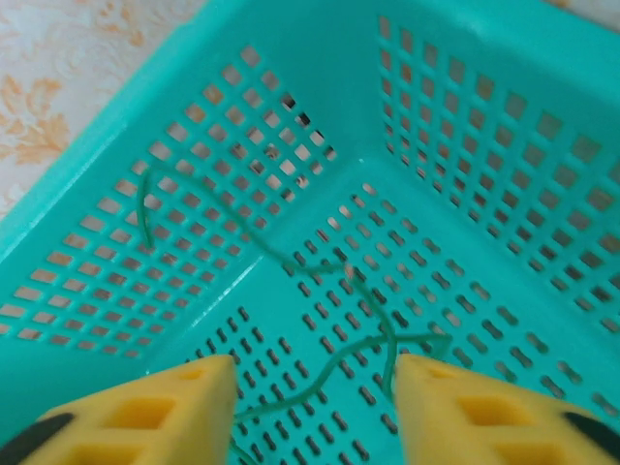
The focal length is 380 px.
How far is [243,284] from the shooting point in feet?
0.712

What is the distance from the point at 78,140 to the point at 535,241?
0.178 m

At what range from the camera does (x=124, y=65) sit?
19.1cm

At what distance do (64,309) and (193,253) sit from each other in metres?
0.063

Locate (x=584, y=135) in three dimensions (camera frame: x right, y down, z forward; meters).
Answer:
(0.067, -0.023, 0.092)

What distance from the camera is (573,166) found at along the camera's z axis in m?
0.102

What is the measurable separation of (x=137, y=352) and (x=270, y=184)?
12.3 cm

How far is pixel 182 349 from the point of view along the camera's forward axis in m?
0.221

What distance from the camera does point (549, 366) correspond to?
6.02 inches

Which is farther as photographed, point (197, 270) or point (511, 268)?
point (197, 270)

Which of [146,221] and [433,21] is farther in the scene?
[146,221]

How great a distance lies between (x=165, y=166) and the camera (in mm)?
159

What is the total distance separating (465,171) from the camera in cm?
15.0

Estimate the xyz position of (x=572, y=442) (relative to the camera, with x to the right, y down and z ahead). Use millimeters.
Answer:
(39, 32, 57)

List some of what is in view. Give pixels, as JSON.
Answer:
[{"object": "teal-green cable", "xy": [339, 266]}]

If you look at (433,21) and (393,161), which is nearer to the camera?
(433,21)

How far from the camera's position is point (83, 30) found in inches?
6.73

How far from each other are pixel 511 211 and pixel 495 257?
3.4 cm
